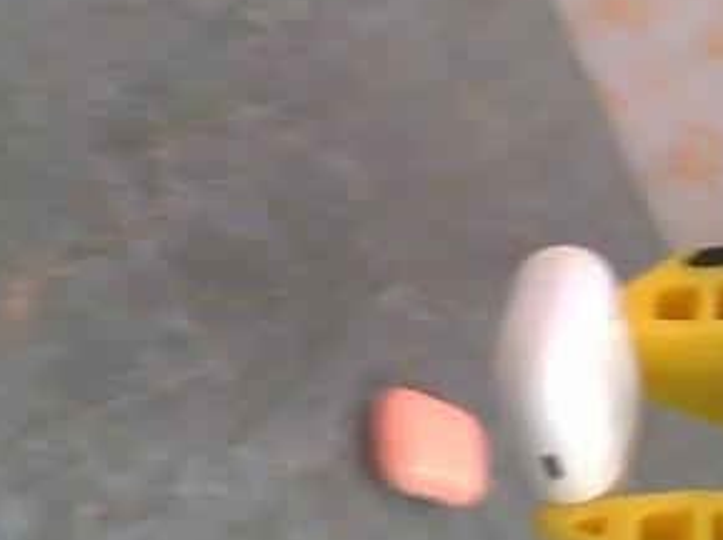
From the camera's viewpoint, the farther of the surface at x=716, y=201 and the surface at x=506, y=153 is the surface at x=716, y=201.
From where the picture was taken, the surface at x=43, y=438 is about thirty centimetres away.
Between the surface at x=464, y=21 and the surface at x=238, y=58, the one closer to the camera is the surface at x=238, y=58.
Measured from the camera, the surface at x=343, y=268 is forty-five centimetres away.
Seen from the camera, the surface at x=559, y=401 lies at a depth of twenty centimetres.
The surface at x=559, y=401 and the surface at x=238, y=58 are thirty centimetres apart.
